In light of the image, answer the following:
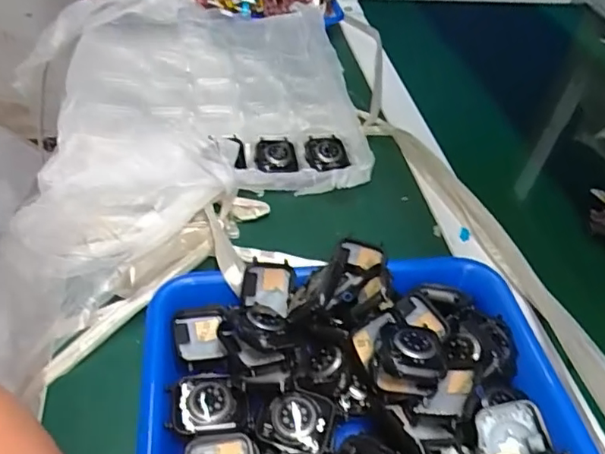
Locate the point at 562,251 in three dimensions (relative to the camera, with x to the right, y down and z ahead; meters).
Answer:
(0.508, 0.048, 1.084)

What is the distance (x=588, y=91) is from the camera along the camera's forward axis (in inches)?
34.15

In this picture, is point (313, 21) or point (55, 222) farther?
point (313, 21)

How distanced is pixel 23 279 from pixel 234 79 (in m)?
0.331

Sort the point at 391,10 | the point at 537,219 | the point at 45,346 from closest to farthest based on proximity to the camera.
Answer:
1. the point at 45,346
2. the point at 391,10
3. the point at 537,219

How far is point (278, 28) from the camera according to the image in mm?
666

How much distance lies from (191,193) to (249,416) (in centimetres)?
18.9

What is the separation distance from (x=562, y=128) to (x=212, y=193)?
2.472 ft

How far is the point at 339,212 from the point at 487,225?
0.124 meters

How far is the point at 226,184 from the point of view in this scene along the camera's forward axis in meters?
0.465

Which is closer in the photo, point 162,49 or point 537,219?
point 162,49

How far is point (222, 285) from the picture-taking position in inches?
14.91

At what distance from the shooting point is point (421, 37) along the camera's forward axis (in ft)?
3.060

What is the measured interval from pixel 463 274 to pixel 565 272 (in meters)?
0.802

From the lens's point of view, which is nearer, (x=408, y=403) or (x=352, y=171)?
(x=408, y=403)

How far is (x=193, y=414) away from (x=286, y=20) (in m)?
0.500

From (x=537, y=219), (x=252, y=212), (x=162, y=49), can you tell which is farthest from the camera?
(x=537, y=219)

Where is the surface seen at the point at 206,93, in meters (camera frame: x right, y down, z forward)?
(-0.106, -0.148, 0.609)

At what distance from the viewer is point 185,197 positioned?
16.92 inches

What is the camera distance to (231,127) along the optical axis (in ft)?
1.769

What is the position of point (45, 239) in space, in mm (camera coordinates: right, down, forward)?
(-190, 9, 405)

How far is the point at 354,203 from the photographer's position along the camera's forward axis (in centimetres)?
48.8

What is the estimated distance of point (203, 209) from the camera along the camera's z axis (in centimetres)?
44.5
